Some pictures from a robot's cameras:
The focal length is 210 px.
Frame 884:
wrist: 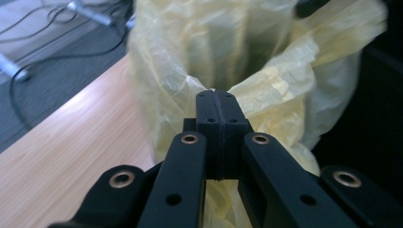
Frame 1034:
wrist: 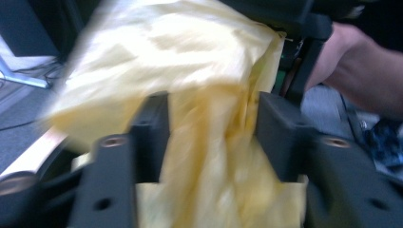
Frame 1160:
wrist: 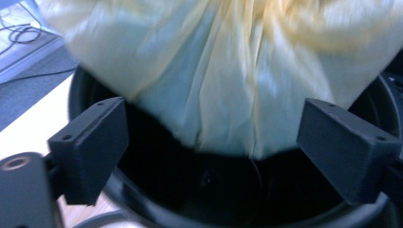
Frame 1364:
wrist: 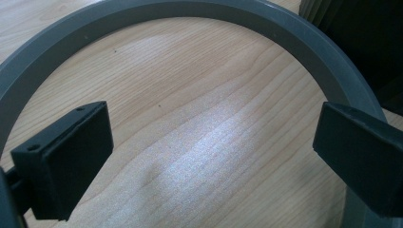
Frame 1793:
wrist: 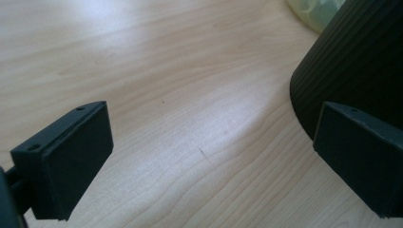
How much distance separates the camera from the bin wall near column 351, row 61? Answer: roughly 0.18 m
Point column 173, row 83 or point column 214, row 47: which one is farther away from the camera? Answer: point column 214, row 47
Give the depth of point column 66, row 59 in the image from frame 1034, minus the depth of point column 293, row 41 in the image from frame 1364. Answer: 1.58 m
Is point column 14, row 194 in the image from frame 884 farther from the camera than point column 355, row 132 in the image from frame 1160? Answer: yes
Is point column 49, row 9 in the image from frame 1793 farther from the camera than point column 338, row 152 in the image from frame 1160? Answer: yes
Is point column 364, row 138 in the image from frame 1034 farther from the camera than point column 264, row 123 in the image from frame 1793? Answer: yes
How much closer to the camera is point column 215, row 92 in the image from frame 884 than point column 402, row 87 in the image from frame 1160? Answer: 1.22 m
